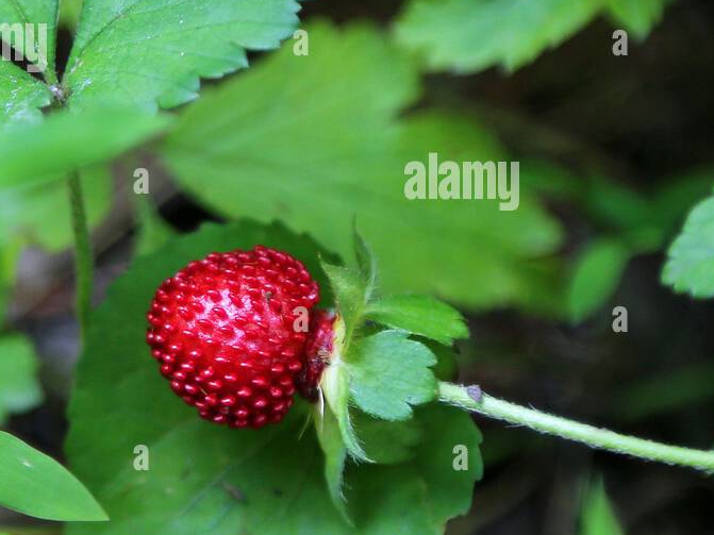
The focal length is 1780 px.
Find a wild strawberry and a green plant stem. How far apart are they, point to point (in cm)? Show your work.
Wild strawberry: pixel (238, 335), depth ~ 11.7 cm
Green plant stem: pixel (663, 448), depth ~ 11.8 cm
Difference in the image plane ~ 2.9 cm
Depth difference = 11.8 - 11.7 = 0.1 cm
Distance = sqrt(difference in the image plane**2 + depth difference**2) = sqrt(2.9**2 + 0.1**2) = 2.9 cm
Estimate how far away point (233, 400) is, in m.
0.119
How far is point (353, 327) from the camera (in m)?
0.116
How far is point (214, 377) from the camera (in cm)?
11.8
